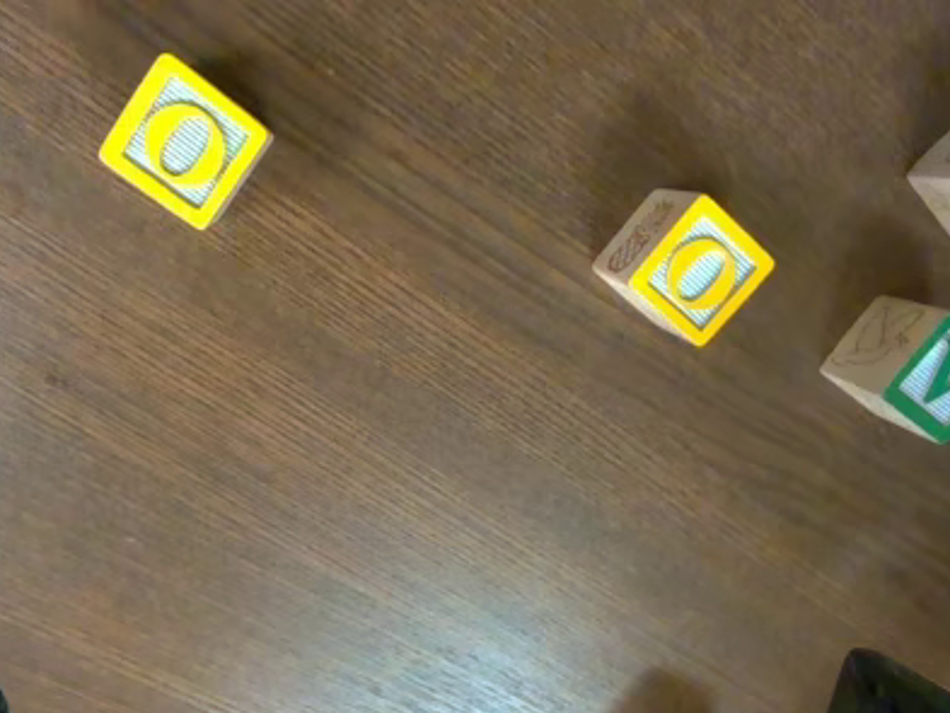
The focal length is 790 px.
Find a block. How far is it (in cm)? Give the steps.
Position in the image: (184, 146)
Edges: (129, 103), (242, 182)
Span in pixels = sqrt((242 - 129)**2 + (182 - 103)**2) = 138 px
Physical span ~ 3.2 cm
Distance from the camera = focal length * physical span / span in pixels = 790 * 3.2 / 138 = 18.3 cm
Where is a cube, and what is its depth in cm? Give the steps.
Position in the image: (685, 264)
Edges: (631, 216), (735, 309)
Span in pixels = sqrt((735 - 631)**2 + (309 - 216)**2) = 140 px
Physical span ~ 4.1 cm
Distance from the camera = focal length * physical span / span in pixels = 790 * 4.1 / 140 = 23.1 cm
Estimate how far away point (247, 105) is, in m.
0.22
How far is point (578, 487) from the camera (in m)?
0.27
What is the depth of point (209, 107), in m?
0.19
